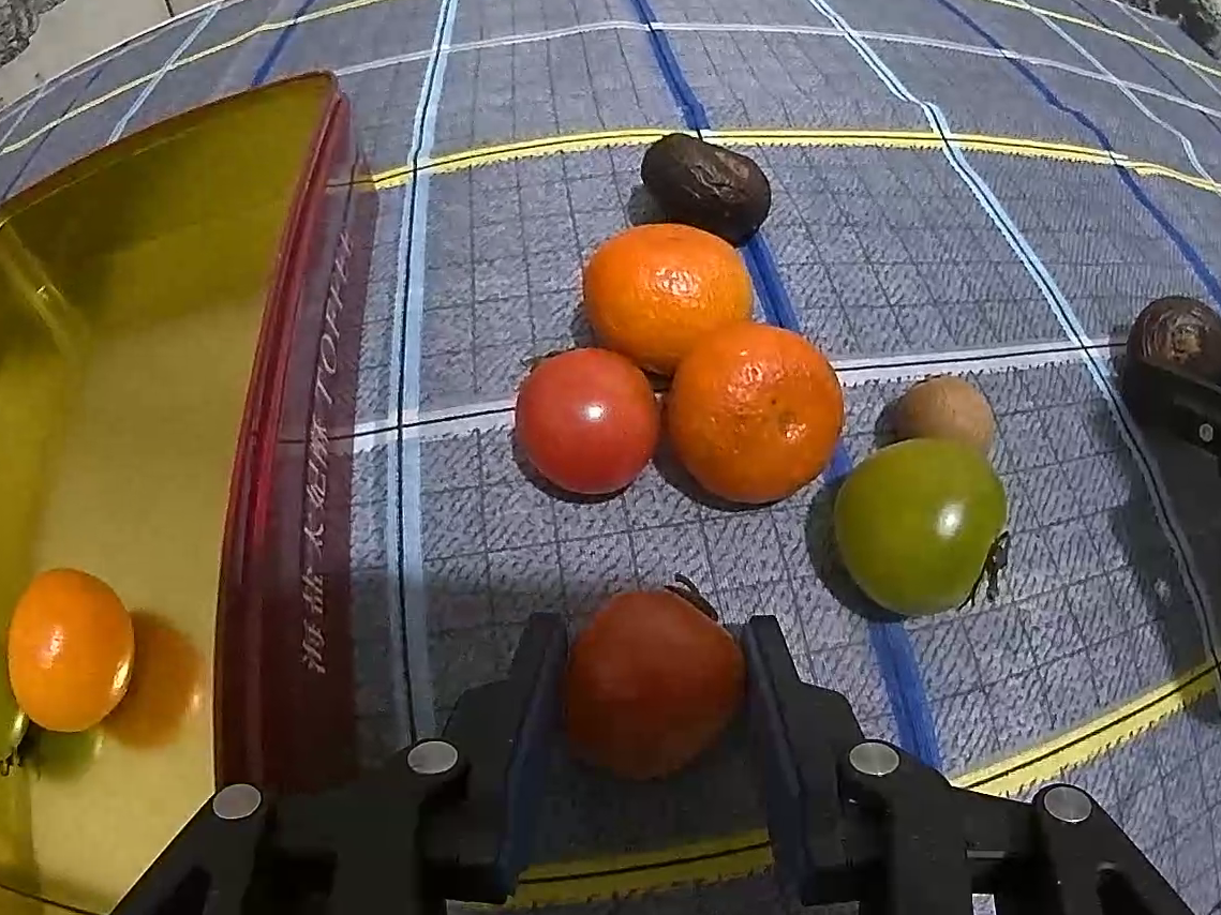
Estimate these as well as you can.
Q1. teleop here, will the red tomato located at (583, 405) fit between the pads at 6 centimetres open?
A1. Yes.

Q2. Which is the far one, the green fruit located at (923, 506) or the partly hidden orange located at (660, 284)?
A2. partly hidden orange

